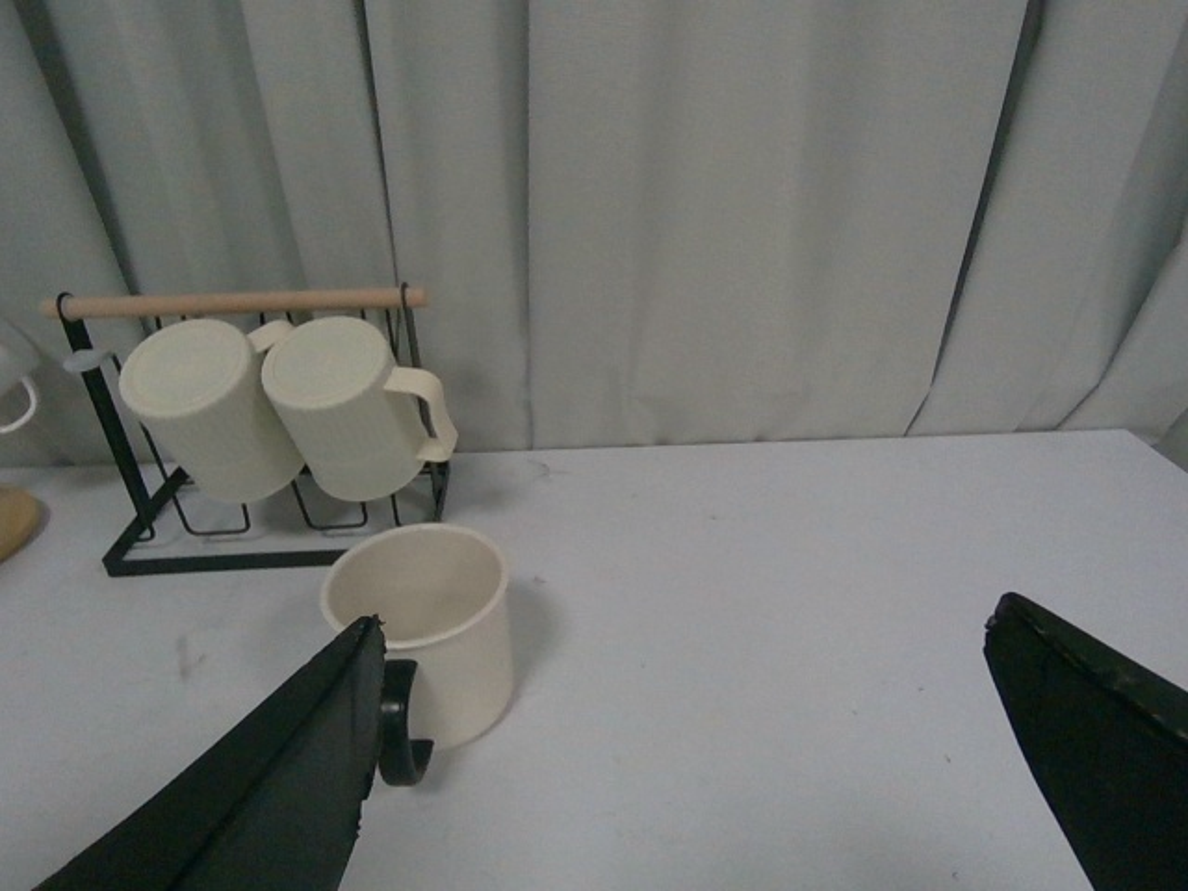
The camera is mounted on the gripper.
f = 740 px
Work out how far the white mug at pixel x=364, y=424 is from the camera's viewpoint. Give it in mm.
roughly 435mm
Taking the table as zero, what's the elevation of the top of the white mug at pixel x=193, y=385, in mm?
roughly 171mm
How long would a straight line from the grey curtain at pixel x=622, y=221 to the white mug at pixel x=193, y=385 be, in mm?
roughly 293mm
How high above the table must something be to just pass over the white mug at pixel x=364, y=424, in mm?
roughly 170mm
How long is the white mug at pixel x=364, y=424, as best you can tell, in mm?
roughly 118mm
